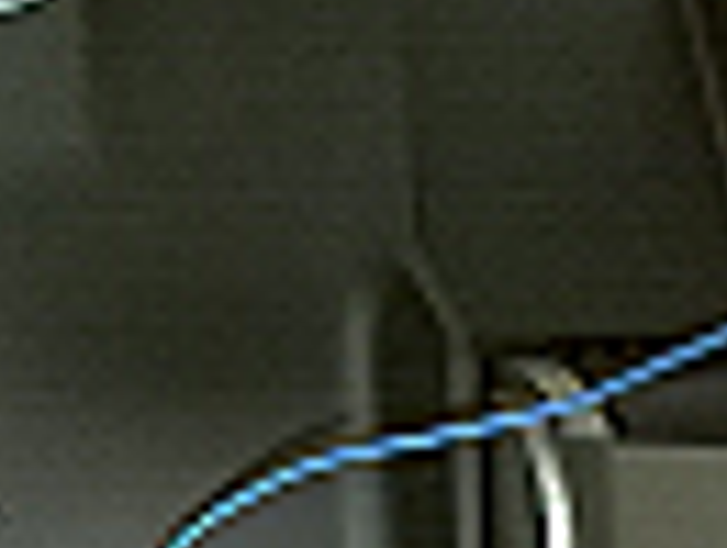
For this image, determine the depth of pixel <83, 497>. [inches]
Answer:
I'd say 14.8 inches.
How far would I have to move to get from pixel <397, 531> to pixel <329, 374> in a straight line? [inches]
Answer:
I get 2.6 inches.
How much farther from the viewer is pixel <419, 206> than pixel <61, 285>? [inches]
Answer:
Around 3.5 inches deeper.
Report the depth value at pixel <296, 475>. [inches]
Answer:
Maybe 14.6 inches.
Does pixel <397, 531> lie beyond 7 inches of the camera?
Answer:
Yep
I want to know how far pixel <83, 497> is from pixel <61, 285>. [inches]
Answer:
Approximately 3.3 inches.
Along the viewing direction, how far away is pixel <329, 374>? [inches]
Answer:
Estimated at 15.6 inches.
